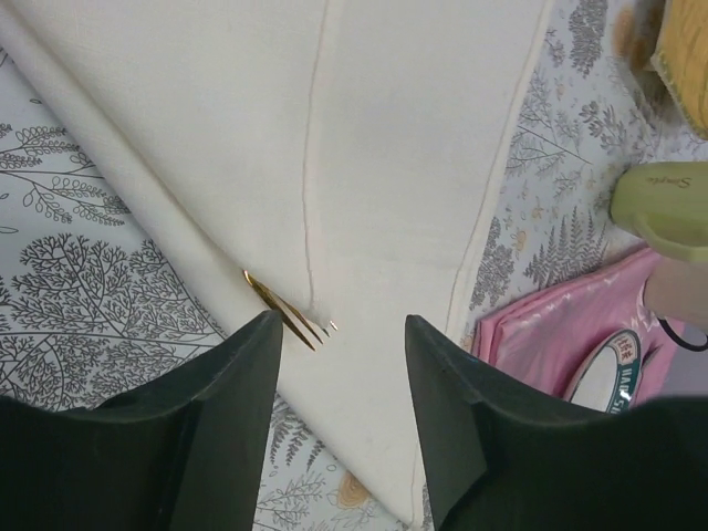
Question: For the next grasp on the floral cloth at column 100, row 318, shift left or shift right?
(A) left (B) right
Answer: (A) left

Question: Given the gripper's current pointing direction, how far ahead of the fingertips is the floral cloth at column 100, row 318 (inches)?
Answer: 0.7 in

